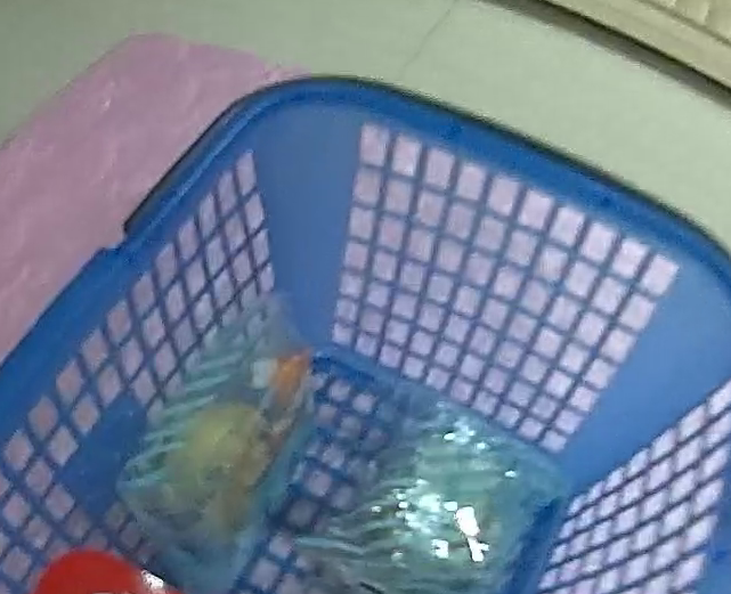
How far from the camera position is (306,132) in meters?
0.22

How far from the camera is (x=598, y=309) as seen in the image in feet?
0.72

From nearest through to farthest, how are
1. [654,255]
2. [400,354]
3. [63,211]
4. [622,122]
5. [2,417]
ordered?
[2,417], [654,255], [400,354], [63,211], [622,122]

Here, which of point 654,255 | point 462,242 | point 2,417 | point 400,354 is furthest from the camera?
point 400,354

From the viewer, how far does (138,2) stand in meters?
1.25

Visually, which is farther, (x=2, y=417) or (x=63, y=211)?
(x=63, y=211)

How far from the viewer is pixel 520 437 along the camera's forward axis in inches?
10.17

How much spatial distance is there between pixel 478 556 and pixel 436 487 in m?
0.03

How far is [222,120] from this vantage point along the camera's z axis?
0.20 metres

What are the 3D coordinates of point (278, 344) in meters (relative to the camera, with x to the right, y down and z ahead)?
(-0.026, 0.015, 0.210)

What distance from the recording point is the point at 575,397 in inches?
9.51

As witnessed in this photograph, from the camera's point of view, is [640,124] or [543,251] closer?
[543,251]

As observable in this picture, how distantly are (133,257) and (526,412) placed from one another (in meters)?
0.15

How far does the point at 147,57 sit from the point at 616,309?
0.31 metres

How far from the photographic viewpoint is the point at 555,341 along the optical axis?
0.777ft

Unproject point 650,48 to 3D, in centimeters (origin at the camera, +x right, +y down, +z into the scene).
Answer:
(62.2, -54.4, 133.0)

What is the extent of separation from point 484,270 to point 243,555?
124 millimetres

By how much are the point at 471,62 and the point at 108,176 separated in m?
0.99

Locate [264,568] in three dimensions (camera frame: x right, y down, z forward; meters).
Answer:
(-0.032, 0.090, 0.218)

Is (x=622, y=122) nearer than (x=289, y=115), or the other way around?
(x=289, y=115)

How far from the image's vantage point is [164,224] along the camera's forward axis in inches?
7.29

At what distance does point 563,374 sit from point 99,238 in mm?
203

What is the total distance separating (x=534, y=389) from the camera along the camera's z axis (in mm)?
251
